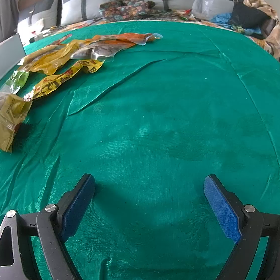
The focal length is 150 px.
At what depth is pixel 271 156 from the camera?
11.9cm

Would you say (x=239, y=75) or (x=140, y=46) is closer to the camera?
(x=239, y=75)

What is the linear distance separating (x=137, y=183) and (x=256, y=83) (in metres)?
0.250

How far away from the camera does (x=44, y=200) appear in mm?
111

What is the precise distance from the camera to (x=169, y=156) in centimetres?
13.1

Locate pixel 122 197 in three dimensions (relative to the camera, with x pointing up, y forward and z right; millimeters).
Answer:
(-44, 113, -14)

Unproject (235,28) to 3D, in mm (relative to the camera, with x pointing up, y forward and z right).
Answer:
(741, 675, 629)

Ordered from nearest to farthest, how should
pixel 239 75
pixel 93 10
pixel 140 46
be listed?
pixel 239 75 → pixel 140 46 → pixel 93 10

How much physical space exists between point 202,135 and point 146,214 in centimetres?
8.9

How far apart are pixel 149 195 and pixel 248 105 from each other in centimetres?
17.0

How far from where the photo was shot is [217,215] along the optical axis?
81 mm

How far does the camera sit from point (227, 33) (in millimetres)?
386

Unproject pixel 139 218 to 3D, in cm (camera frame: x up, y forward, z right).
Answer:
(-5.8, 10.3, -0.1)

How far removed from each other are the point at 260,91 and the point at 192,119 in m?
0.150

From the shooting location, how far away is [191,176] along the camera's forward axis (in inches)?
4.67

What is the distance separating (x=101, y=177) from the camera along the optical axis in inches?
4.84

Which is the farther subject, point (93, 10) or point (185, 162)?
point (93, 10)

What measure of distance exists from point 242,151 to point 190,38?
0.324m

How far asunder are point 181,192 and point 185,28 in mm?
496

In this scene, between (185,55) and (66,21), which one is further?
(66,21)

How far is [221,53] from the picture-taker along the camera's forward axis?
260 millimetres

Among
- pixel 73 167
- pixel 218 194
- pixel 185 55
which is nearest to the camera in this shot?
pixel 218 194

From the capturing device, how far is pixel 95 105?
0.568 feet
